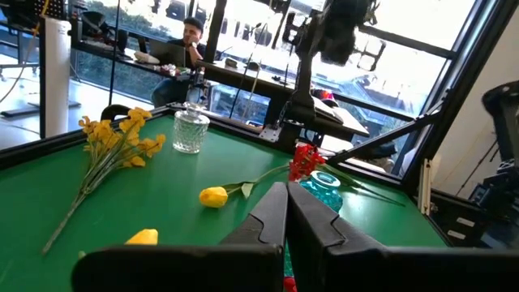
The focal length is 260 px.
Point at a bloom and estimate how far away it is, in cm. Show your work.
Location: (213, 195)
Endpoints: (199, 197), (227, 197)
Size in the image = 227 - 199 = 28 px
Real size ≈ 4.1 cm
Distance = focal length · real size / size in the image = 260 · 4.1 / 28 = 38.1 cm
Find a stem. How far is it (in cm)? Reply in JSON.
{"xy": [78, 202], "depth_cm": 32.5}
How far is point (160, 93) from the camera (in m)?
2.468
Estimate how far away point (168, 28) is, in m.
3.144
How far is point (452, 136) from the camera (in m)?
3.063
